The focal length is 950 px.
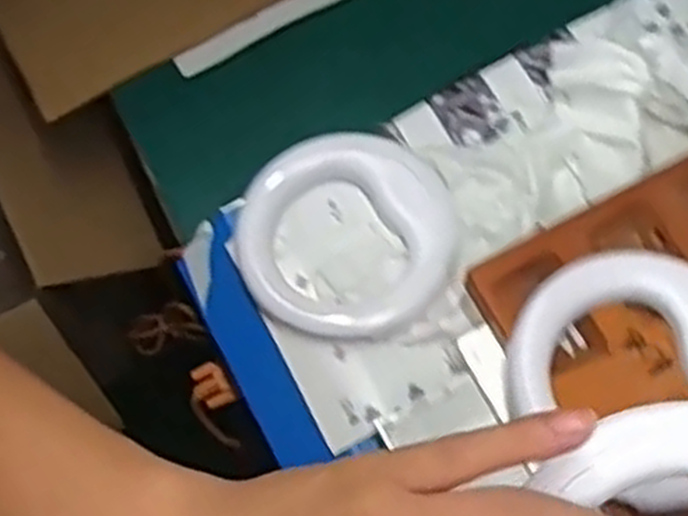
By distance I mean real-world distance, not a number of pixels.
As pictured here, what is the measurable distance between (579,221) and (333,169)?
158mm

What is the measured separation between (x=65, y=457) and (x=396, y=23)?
2.035 ft

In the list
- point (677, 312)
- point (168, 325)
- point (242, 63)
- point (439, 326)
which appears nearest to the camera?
point (677, 312)

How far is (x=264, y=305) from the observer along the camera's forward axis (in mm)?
572

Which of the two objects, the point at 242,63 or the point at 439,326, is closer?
the point at 439,326

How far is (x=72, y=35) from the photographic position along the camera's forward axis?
2.902ft

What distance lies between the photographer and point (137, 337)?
0.999 m

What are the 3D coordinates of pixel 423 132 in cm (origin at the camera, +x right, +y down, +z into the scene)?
(5.2, -8.1, 62.4)

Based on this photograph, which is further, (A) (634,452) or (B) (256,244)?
(B) (256,244)

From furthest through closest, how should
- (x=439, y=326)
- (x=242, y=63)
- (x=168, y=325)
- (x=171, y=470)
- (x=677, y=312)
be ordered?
(x=168, y=325) → (x=242, y=63) → (x=439, y=326) → (x=677, y=312) → (x=171, y=470)

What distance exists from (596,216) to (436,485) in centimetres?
27.4

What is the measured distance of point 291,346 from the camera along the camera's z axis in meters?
0.567

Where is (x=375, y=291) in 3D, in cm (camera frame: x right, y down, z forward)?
(1.9, 2.1, 57.5)

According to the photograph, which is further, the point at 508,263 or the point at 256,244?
the point at 256,244

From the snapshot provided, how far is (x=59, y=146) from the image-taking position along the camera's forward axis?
0.968 metres

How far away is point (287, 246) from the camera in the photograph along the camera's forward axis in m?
0.595

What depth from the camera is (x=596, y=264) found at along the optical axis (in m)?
0.501

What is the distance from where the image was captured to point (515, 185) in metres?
0.584

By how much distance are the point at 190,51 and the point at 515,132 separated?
349mm

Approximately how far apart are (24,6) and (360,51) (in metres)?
0.299

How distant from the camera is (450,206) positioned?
23.08 inches

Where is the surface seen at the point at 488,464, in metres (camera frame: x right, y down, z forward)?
(0.046, 0.065, 0.295)

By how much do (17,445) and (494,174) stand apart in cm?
35.0
